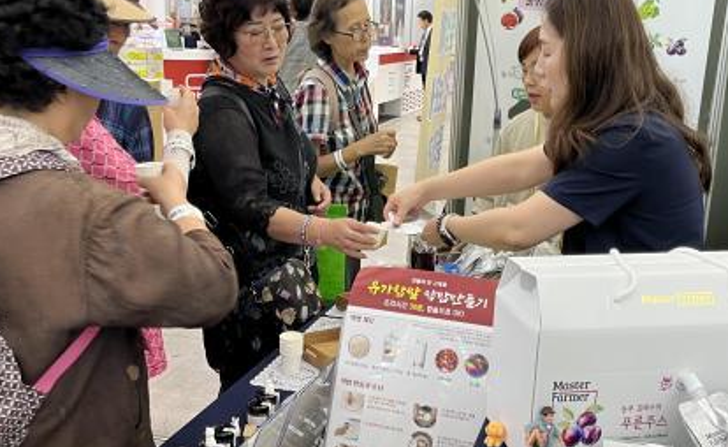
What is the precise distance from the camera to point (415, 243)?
1.92m

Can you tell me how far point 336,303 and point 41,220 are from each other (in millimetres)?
1070

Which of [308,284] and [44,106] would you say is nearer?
[44,106]

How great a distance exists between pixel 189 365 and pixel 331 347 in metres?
2.19

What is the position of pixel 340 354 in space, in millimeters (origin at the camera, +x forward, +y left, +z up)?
(1338, 41, -229)

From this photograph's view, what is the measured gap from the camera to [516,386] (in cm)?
102

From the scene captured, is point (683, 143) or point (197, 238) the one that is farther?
point (683, 143)

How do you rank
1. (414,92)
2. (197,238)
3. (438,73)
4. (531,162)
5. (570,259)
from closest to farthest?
1. (570,259)
2. (197,238)
3. (531,162)
4. (438,73)
5. (414,92)

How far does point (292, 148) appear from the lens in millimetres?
2115

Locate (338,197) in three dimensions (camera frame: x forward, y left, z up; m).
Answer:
(3.05, 0.10, 0.10)

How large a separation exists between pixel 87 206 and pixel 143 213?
0.08m

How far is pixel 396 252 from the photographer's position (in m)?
5.37

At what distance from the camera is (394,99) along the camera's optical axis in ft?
38.4

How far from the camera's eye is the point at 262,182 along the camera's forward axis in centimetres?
191

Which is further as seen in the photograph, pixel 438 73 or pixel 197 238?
pixel 438 73

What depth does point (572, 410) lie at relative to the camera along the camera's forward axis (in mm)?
985

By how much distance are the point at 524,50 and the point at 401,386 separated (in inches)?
75.2

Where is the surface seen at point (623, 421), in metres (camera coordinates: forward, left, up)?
(0.99, -0.35, -0.26)

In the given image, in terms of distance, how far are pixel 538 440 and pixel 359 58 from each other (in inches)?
89.1

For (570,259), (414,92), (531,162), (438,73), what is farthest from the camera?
(414,92)

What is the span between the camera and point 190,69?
7.89m

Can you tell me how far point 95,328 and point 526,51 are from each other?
2.10 metres

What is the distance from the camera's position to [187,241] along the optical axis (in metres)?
1.19
